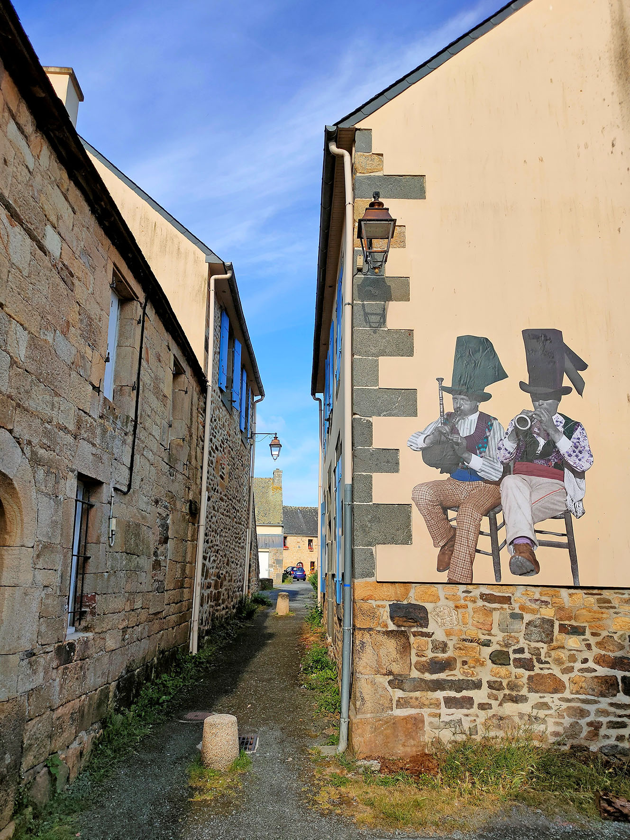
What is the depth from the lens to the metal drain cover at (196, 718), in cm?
573.0
